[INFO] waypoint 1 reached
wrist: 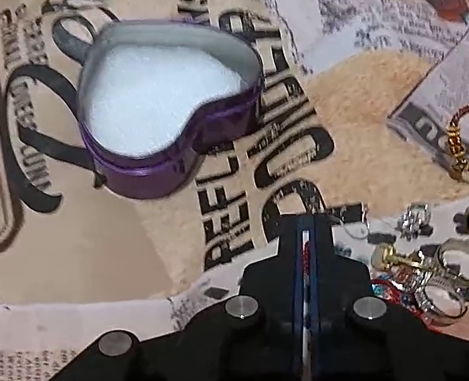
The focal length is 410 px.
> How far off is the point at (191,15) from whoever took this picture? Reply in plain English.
I'd estimate 257mm.
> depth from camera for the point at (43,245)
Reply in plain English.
It's about 174mm away.
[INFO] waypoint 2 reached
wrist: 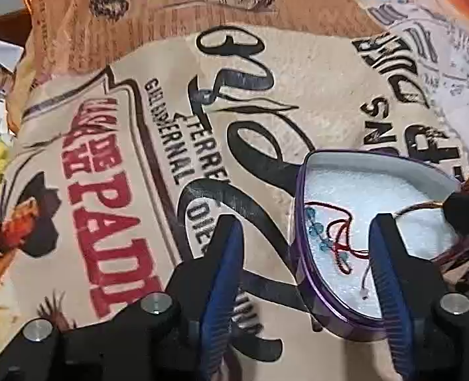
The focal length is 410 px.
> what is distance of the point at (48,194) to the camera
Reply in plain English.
It's 226mm away.
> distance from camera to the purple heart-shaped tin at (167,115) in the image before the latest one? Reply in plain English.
I'd estimate 196mm.
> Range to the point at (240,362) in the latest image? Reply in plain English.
Depth: 182mm.
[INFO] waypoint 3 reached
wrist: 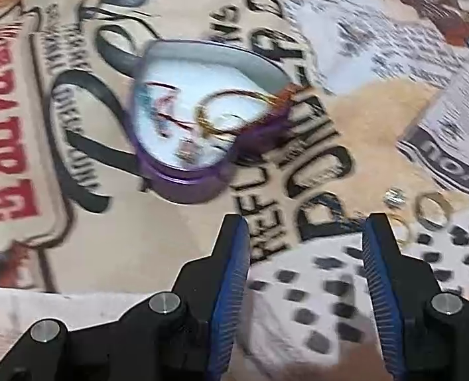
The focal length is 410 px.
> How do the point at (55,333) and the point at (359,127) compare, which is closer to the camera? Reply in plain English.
The nearer one is the point at (55,333).
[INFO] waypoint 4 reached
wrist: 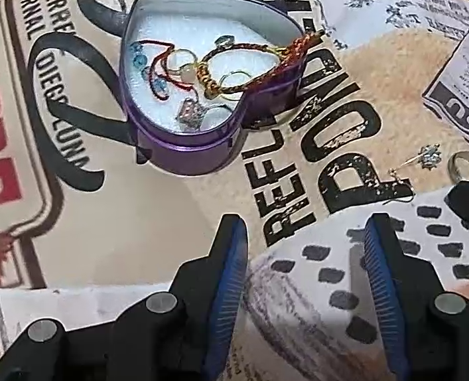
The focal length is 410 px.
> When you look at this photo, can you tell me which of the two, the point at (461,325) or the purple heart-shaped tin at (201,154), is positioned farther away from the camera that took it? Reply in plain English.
It would be the purple heart-shaped tin at (201,154).
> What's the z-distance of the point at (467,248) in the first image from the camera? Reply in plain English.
Roughly 144mm.
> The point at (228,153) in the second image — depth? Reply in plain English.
Around 240mm.
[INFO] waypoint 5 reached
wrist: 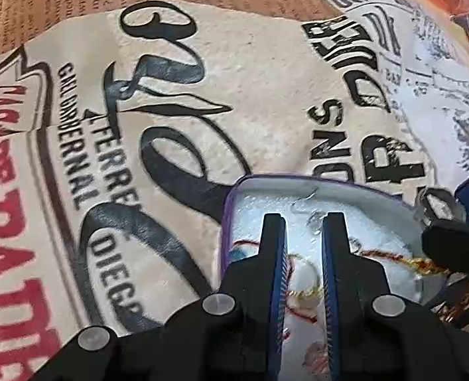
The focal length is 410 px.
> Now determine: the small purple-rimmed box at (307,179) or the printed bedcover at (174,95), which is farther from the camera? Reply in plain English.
The farther one is the printed bedcover.
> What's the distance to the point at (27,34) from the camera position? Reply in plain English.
I'd estimate 285mm.
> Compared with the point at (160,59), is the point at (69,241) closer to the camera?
yes
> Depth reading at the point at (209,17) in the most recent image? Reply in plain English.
Roughly 266mm.
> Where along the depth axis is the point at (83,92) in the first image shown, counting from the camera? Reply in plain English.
I'd say 194mm.
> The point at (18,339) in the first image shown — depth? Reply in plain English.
The depth is 141mm.
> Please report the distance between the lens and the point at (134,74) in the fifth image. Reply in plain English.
Looks like 238mm.
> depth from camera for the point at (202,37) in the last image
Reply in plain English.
253mm, roughly.
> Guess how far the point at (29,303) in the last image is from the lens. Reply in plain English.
154mm or so.
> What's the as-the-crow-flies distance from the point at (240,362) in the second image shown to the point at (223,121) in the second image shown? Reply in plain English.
The distance is about 141mm.
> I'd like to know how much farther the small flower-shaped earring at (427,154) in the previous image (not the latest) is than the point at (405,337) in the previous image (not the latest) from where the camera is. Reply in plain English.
97mm more distance.
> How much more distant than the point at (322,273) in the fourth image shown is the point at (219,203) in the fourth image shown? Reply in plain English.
46mm behind.
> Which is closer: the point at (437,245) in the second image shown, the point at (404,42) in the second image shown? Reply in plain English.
The point at (437,245) in the second image shown sits closer.
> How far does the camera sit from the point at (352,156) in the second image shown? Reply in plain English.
I'd estimate 218mm.
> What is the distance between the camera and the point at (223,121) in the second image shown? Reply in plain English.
It's roughly 249mm from the lens.
